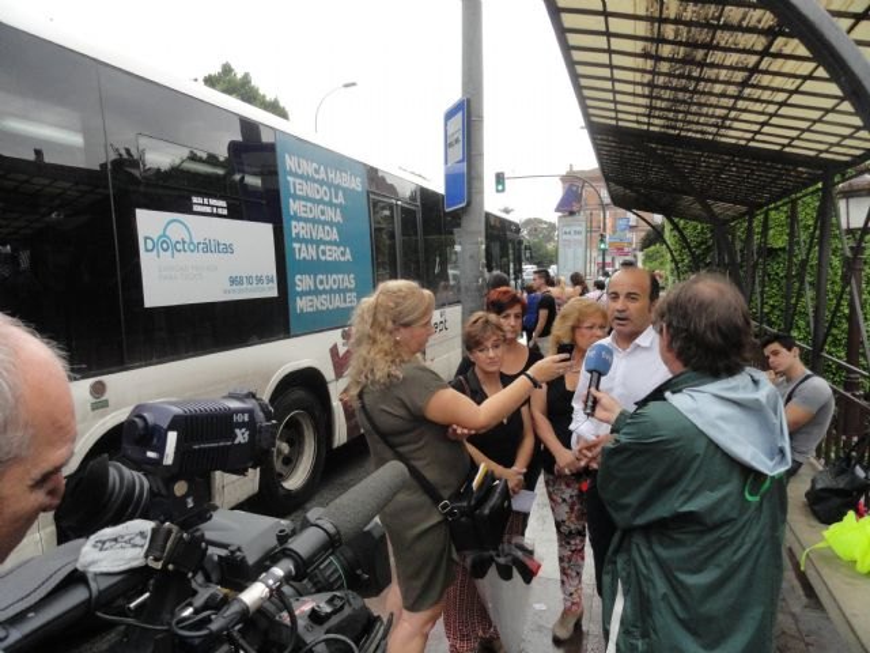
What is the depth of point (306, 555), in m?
0.959
